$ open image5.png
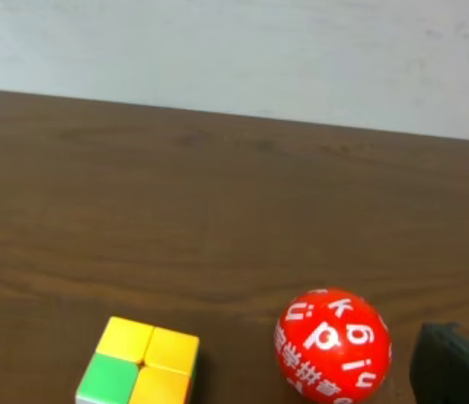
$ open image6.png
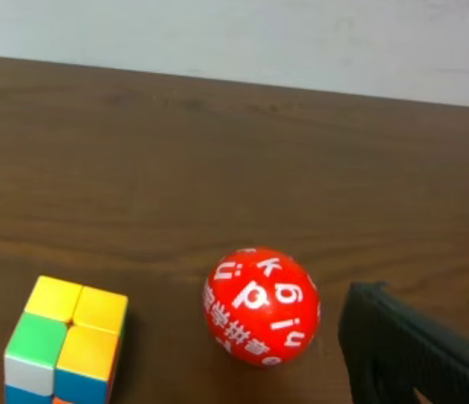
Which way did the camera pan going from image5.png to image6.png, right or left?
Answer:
Right.
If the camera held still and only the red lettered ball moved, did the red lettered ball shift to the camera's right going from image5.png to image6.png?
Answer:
No.
